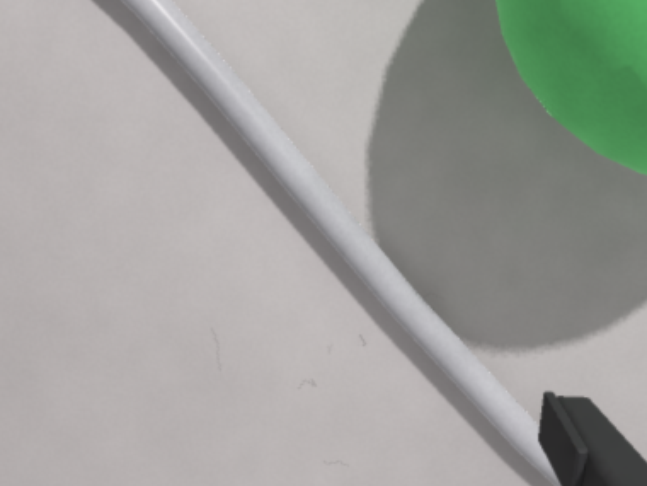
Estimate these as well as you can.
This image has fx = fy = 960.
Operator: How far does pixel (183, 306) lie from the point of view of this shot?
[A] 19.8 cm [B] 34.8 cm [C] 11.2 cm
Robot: [A]
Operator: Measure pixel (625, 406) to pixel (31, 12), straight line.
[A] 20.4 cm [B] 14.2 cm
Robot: [B]
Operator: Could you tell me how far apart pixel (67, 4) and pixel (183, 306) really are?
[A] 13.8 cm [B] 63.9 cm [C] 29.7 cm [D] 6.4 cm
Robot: [D]
